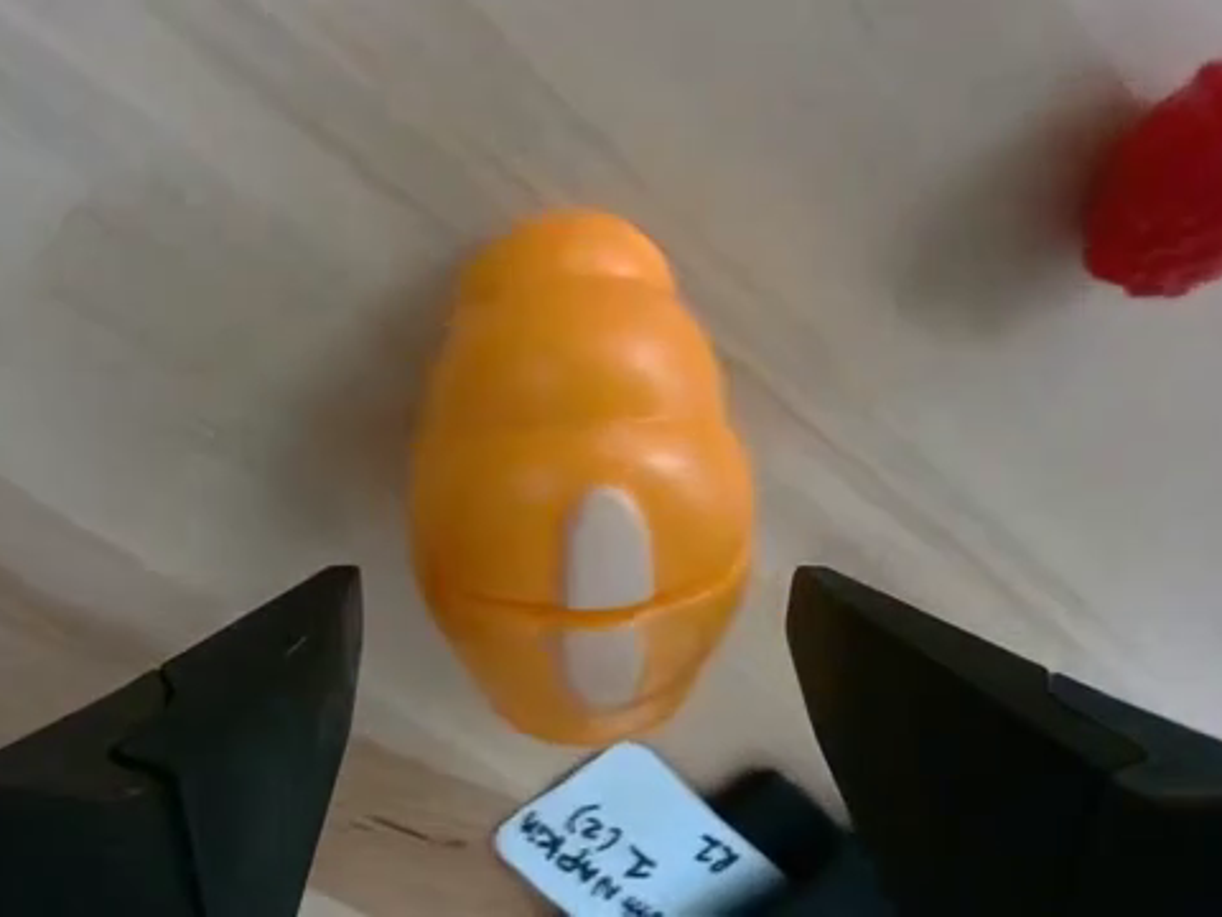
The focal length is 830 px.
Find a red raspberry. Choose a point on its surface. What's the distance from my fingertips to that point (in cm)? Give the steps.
Where the fingertips would meet: pixel (593, 610), depth ~ 11.0 cm
Red raspberry: pixel (1210, 189), depth ~ 9.3 cm
Ahead = object depth - fingertip depth = 9.3 - 11.0 = -1.7 cm
Right of the fingertips ~ 6.9 cm
Down from the fingertips ~ -5.1 cm
Straight-line distance = sqrt(ahead**2 + right**2 + down**2) = sqrt((-1.7)**2 + 6.9**2 + (-5.1)**2) = 8.7 cm
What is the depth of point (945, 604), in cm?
14.4
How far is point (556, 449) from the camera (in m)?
0.089
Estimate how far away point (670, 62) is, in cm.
10.1
